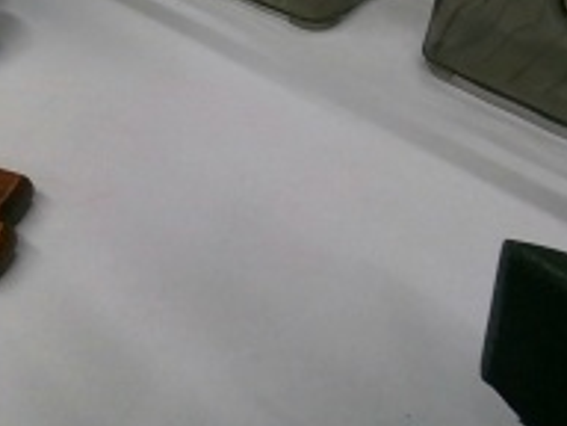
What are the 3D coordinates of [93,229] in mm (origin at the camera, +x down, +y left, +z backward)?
(4, 51, -165)

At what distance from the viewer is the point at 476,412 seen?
0.139 metres

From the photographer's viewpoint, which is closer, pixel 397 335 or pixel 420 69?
pixel 397 335

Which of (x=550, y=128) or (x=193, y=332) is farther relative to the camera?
(x=550, y=128)

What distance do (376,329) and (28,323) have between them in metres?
0.081

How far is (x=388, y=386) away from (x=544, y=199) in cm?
7.2

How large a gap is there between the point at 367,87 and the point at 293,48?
31 mm

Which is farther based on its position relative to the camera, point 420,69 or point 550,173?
point 420,69

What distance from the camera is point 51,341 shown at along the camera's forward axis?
14.2 cm

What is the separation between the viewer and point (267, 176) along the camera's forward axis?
18.2 cm

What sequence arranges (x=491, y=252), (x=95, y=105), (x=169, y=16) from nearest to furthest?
(x=491, y=252) → (x=95, y=105) → (x=169, y=16)

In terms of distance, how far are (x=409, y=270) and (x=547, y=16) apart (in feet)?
0.261

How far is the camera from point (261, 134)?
0.193 meters

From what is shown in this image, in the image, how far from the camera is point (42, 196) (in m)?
0.172

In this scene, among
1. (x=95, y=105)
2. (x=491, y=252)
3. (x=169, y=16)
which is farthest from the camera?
(x=169, y=16)

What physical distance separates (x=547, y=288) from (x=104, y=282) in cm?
10.3

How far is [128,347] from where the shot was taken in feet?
0.469

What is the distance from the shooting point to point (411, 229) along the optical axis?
0.171m

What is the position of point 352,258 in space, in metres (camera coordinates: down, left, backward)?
(0.011, -0.016, -0.164)

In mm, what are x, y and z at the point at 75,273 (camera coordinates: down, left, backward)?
(15, 52, -156)

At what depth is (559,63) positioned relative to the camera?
7.47 inches

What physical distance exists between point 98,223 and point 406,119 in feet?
0.315

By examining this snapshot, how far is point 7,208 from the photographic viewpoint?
0.160 metres
